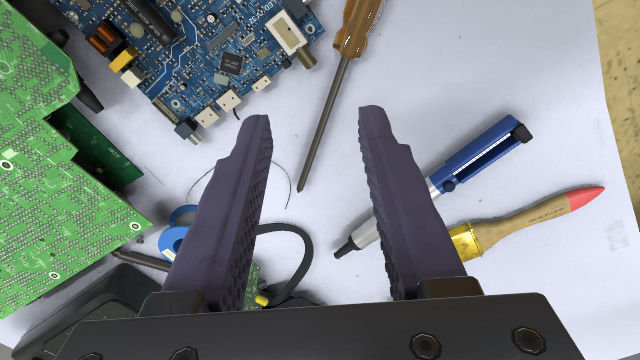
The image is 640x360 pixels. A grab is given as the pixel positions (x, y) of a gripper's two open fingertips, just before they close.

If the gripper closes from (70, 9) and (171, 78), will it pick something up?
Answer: Yes

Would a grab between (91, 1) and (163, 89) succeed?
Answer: Yes

